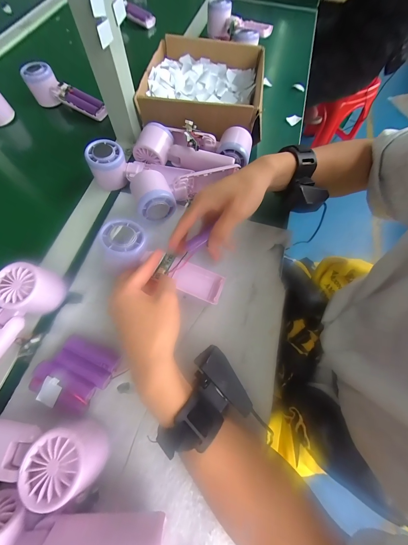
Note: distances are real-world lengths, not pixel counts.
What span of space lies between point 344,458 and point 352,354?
0.158 meters

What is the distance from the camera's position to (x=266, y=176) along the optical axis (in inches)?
10.55

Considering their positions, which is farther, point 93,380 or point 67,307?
point 67,307

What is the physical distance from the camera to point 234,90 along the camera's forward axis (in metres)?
0.458

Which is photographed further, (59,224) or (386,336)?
(59,224)

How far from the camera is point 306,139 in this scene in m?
1.536

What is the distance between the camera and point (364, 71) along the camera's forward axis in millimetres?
938

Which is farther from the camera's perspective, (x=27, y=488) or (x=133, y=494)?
(x=133, y=494)

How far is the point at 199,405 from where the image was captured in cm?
20.1

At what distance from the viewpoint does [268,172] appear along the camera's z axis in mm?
268

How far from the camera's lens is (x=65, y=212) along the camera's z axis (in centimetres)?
74.5

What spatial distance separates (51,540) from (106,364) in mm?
130

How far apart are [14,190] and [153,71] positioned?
1.779 ft

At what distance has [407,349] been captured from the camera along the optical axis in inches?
9.09

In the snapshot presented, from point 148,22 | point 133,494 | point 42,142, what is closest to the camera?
point 133,494

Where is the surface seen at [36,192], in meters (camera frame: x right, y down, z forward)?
(-0.509, -0.242, 0.690)

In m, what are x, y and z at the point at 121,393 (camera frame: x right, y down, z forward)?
(-0.095, 0.139, 0.261)

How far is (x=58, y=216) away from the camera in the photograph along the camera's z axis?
74.7 cm

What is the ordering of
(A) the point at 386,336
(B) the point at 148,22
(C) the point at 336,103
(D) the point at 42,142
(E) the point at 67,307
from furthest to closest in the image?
(C) the point at 336,103, (B) the point at 148,22, (D) the point at 42,142, (E) the point at 67,307, (A) the point at 386,336

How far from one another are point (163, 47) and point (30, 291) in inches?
20.08

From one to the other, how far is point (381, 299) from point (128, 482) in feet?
1.120

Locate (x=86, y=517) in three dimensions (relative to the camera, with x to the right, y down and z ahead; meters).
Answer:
(-0.099, 0.206, 0.191)

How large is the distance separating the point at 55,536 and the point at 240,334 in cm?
23.4
